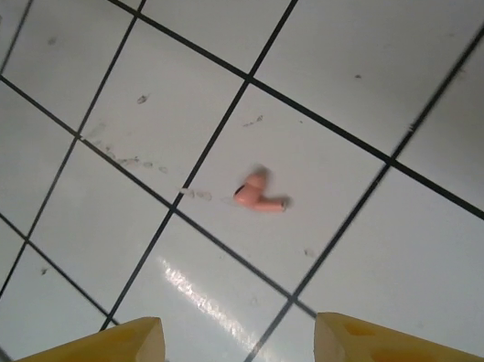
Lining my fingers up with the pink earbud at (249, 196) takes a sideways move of 1.0 cm right.
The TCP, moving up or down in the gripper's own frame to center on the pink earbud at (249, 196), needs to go 2.6 cm down.
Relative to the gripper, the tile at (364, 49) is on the right.
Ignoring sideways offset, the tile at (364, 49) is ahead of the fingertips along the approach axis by 15.5 cm.
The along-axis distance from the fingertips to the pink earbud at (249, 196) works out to 13.5 cm.
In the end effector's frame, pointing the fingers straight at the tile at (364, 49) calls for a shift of 7.5 cm right and 5.8 cm up.
